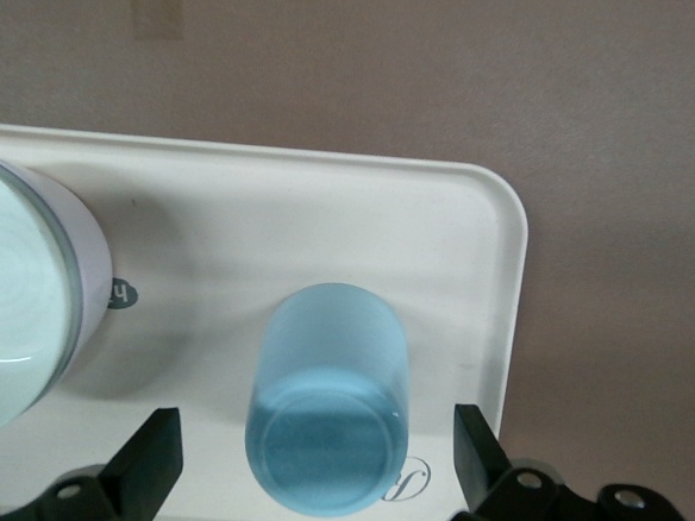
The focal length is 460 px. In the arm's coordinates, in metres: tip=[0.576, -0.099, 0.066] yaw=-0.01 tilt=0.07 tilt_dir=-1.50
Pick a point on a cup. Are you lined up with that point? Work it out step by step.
Cup: pixel (327, 419)
Spot straight below the gripper: (319, 414)
Gap right in the image ≈ 0.004 m
Gap up in the image ≈ 0.009 m
Image right, in the arm's axes = (cos(yaw), sin(yaw)) = (cos(-0.01), sin(-0.01)) = (1.000, -0.010)
Image up, in the arm's axes = (-sin(yaw), cos(yaw)) = (0.010, 1.000)
Move = gap right * image right + gap up * image up = 0.004 * (1.000, -0.010) + 0.009 * (0.010, 1.000) = (0.004, 0.009) m
Target = tip + move = (0.576, -0.099) + (0.004, 0.009) = (0.580, -0.090) m
Length of the move = sqrt(0.004^2 + 0.009^2) = 0.010 m
Lined up (within 0.02 m)? 0.010 < 0.02, so yes
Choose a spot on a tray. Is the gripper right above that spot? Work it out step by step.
Tray: pixel (219, 228)
Spot straight below the gripper: (319, 414)
Gap right in the image ≈ -0.052 m
Gap up in the image ≈ 0.058 m
Image right, in the arm's axes = (cos(yaw), sin(yaw)) = (cos(-0.01), sin(-0.01)) = (1.000, -0.010)
Image up, in the arm's axes = (-sin(yaw), cos(yaw)) = (0.010, 1.000)
Move = gap right * image right + gap up * image up = -0.052 * (1.000, -0.010) + 0.058 * (0.010, 1.000) = (-0.051, 0.059) m
Target = tip + move = (0.576, -0.099) + (-0.051, 0.059) = (0.525, -0.040) m
Length of the move = sqrt((-0.051)^2 + 0.059^2) = 0.078 m
Lined up (within 0.02 m)? 0.078 >= 0.02, so no
